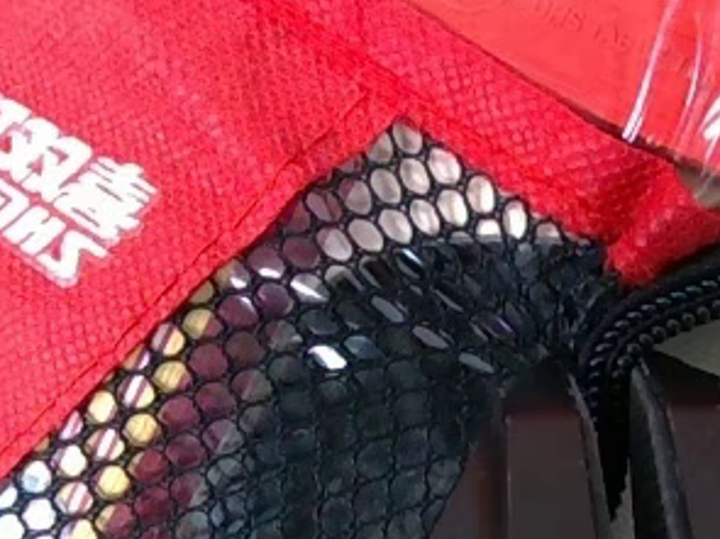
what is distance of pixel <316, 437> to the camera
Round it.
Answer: I'd estimate 0.10 metres.
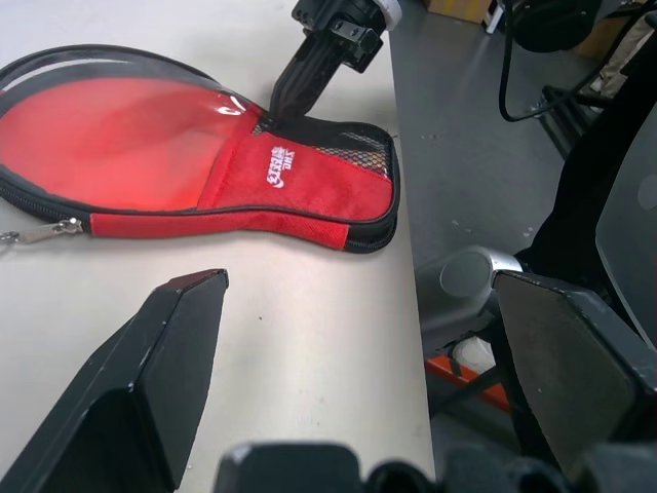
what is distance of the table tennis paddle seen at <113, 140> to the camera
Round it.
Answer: I'd estimate 0.25 metres.
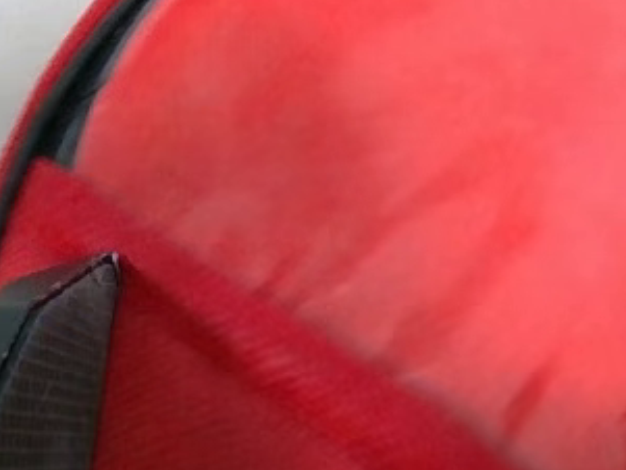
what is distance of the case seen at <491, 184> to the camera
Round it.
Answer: I'd estimate 0.11 metres.
